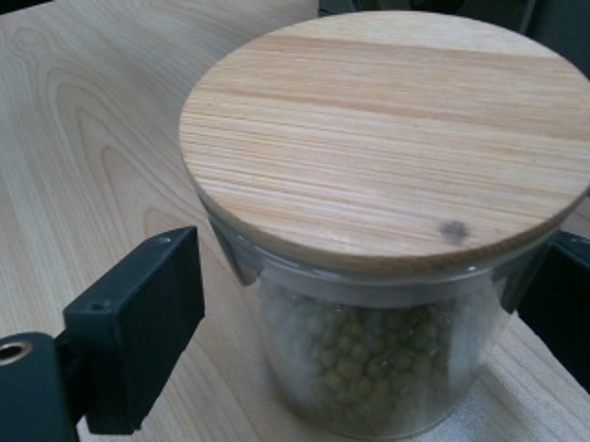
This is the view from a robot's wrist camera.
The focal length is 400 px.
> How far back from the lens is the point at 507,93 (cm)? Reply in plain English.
Depth: 8.1 cm.
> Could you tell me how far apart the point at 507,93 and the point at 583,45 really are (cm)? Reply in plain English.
I get 10.3 cm.
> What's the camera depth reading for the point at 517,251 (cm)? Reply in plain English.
It's roughly 5.9 cm from the lens.
